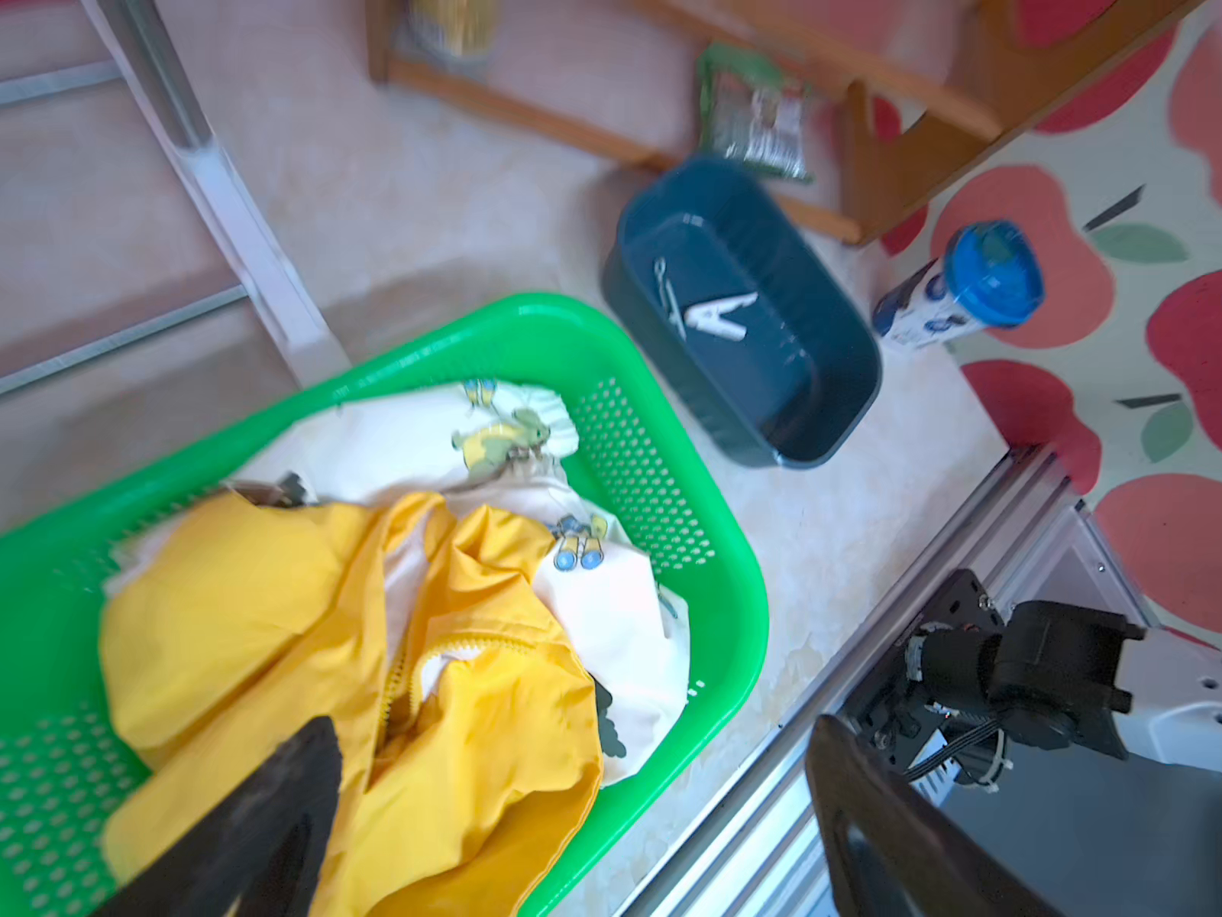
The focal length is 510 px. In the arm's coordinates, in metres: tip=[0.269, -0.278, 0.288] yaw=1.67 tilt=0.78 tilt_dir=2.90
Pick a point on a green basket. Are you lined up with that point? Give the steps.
Green basket: at (1, 772)
Spot straight below the gripper: (470, 652)
Gap right in the picture ~ -0.189 m
Gap up in the picture ~ -0.044 m
Picture right, in the arm's axes = (cos(yaw), sin(yaw)) = (cos(1.67), sin(1.67)) = (-0.099, 0.995)
Picture up, in the arm's axes = (-sin(yaw), cos(yaw)) = (-0.995, -0.099)
Move = gap right * picture right + gap up * picture up = -0.189 * (-0.099, 0.995) + (-0.044) * (-0.995, -0.099) = (0.062, -0.184) m
Goal = tip + move = (0.269, -0.278) + (0.062, -0.184) = (0.331, -0.462) m
Length of the move = sqrt(0.062**2 + (-0.184)**2) = 0.194 m
Lined up (within 0.02 m)? 0.194 >= 0.02, so no
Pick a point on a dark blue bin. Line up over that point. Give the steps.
Dark blue bin: at (780, 390)
Spot straight below the gripper: (470, 652)
Gap right in the picture ~ 0.290 m
Gap up in the picture ~ 0.196 m
Picture right, in the arm's axes = (cos(yaw), sin(yaw)) = (cos(1.67), sin(1.67)) = (-0.099, 0.995)
Picture up, in the arm's axes = (-sin(yaw), cos(yaw)) = (-0.995, -0.099)
Move = gap right * picture right + gap up * picture up = 0.290 * (-0.099, 0.995) + 0.196 * (-0.995, -0.099) = (-0.224, 0.269) m
Goal = tip + move = (0.269, -0.278) + (-0.224, 0.269) = (0.045, -0.009) m
Length of the move = sqrt((-0.224)**2 + 0.269**2) = 0.350 m
Already lined up (within 0.02 m)? 0.350 >= 0.02, so no
